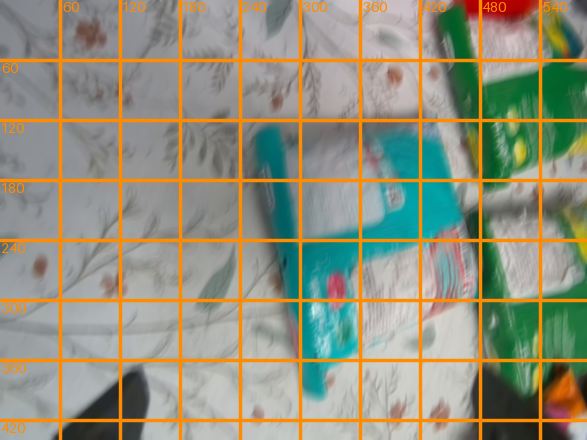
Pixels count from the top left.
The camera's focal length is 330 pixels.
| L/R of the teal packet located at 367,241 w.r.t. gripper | Right. |
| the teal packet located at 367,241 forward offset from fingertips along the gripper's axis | 0.104 m. |
